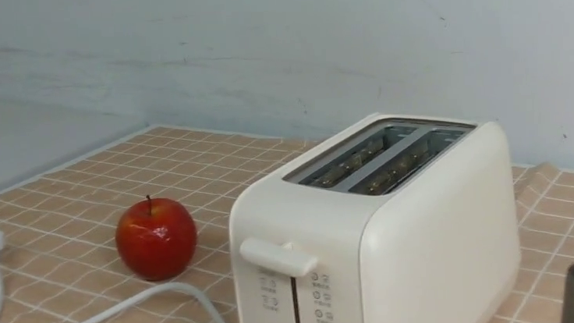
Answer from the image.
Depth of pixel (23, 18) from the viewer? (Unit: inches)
It's roughly 57.0 in from the lens.
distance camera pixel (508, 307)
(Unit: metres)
0.600 m.
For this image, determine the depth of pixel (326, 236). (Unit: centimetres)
Around 43.1 cm.
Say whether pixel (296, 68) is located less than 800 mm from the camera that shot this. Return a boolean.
false
